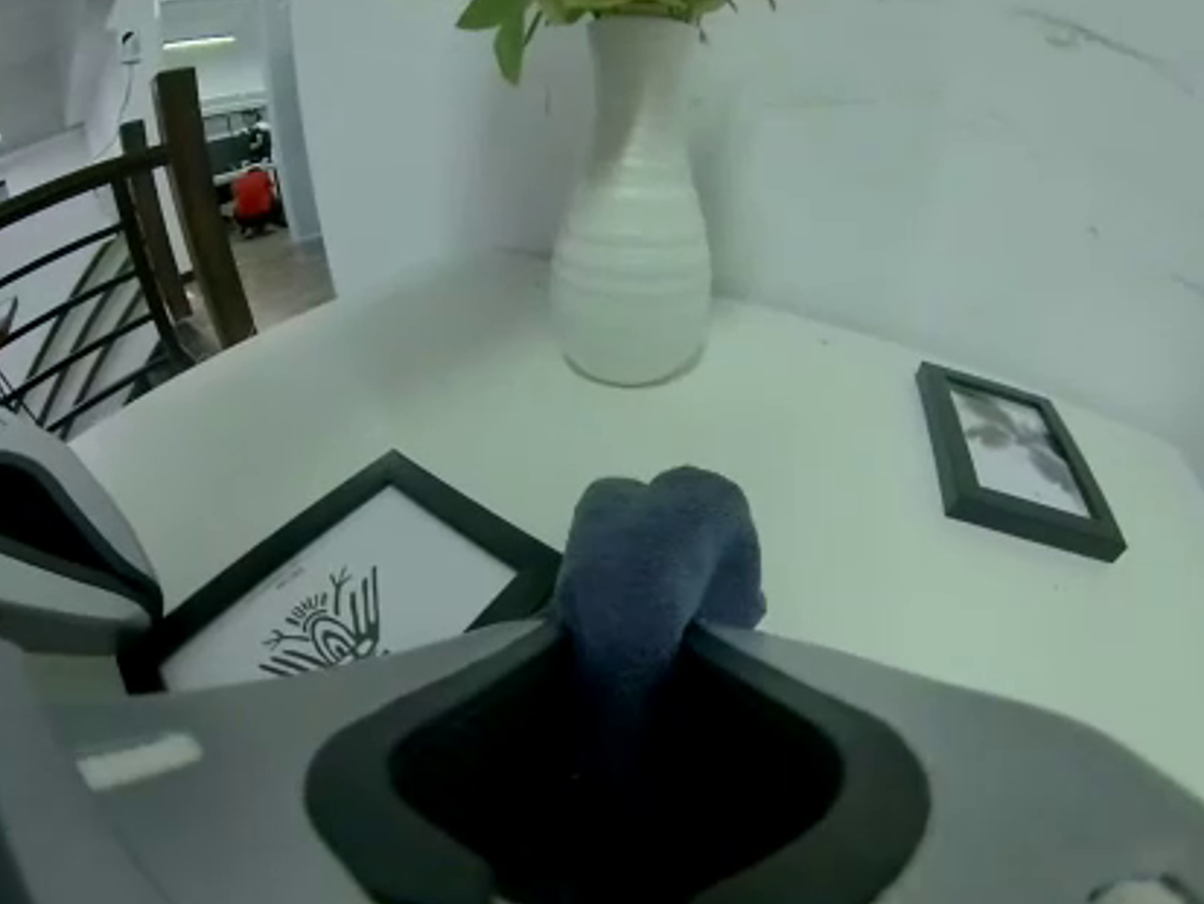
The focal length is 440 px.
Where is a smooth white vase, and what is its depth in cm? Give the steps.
Position in the image: (631, 278)
Opposite edges: (569, 202), (701, 202)
Apparent size = 701 − 569 = 132 px
Actual size ≈ 7.2 cm
Depth = focal length × actual size ÷ apparent size = 440 × 7.2 ÷ 132 = 24.0 cm
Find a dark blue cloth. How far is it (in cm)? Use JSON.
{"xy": [660, 538], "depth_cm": 10.6}
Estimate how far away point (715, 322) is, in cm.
36.0
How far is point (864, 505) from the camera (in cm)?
19.9
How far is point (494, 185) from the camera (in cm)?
47.4
